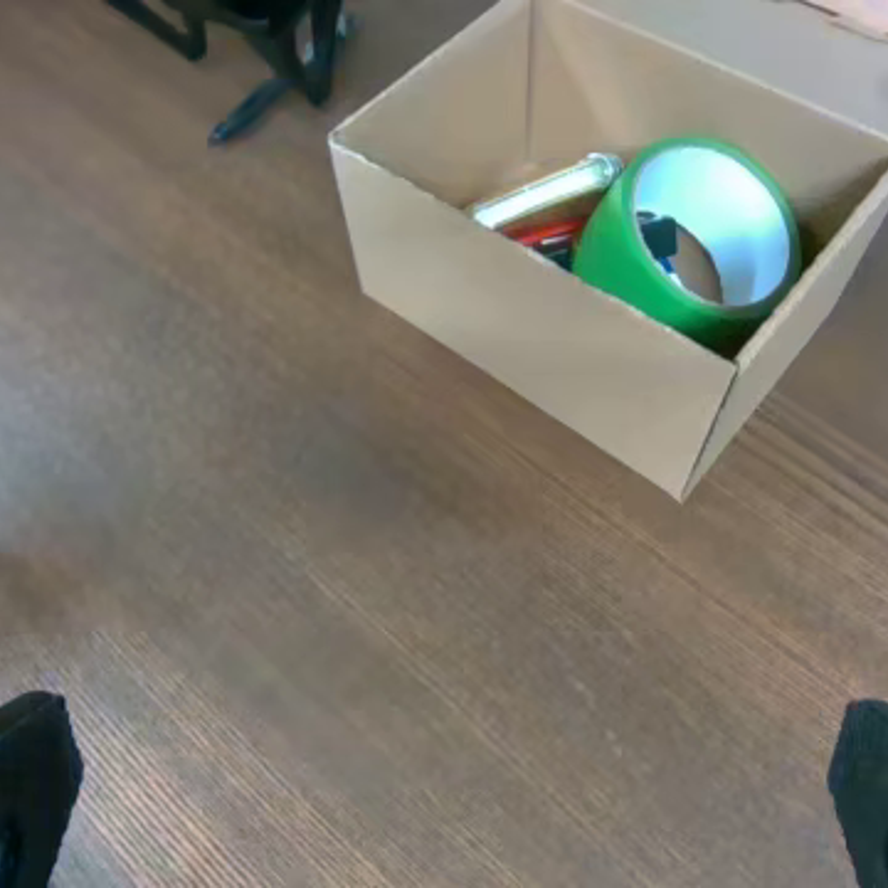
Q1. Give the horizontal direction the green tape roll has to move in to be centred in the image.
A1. left

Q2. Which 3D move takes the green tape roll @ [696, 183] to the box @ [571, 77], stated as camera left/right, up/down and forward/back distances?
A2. 5.4 centimetres to the left; 6.2 centimetres up; 2.8 centimetres forward

